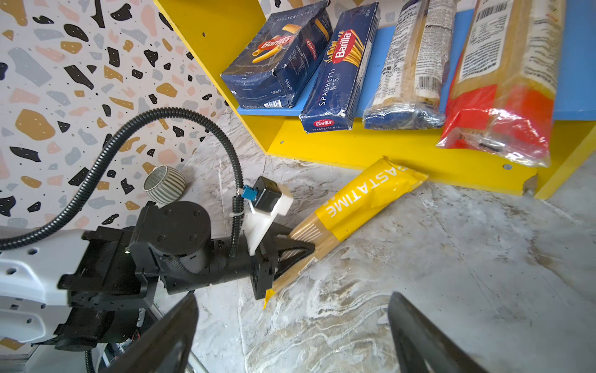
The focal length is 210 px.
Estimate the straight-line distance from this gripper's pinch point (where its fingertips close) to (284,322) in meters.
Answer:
0.281

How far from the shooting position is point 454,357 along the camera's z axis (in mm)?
60

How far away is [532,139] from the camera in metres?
0.169

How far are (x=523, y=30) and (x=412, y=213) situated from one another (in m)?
0.230

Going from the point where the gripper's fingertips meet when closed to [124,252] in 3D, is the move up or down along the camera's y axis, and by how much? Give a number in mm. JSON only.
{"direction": "down", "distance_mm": 24}

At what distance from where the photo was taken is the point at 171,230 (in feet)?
0.669

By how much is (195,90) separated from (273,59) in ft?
1.780

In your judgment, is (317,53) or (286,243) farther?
(317,53)

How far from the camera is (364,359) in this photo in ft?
0.877

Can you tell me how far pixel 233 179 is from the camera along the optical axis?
56.6cm

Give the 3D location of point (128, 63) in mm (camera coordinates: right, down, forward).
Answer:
(-482, -331, 609)

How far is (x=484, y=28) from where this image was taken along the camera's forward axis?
244mm

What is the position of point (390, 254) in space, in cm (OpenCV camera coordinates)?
(14.8, 9.9, 31.7)

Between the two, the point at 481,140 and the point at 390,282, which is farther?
the point at 390,282

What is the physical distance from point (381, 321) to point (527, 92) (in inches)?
10.88

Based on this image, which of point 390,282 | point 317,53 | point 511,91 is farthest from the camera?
point 317,53

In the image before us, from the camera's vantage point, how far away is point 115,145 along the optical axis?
180 mm

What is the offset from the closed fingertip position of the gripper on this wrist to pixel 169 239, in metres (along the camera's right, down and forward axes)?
(-0.116, -0.001, 0.104)

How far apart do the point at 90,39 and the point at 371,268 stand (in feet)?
2.729

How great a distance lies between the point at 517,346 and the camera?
220 mm

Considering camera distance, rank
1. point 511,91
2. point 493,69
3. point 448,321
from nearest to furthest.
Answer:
point 511,91 < point 493,69 < point 448,321

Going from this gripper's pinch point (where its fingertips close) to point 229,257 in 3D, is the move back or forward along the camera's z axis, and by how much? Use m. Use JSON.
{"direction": "forward", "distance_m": 0.175}

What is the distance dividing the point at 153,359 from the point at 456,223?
366 millimetres

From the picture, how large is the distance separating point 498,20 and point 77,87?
0.848 metres

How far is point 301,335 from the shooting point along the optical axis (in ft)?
1.019

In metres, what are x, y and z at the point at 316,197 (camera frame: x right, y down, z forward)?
(0.047, 0.025, 0.425)
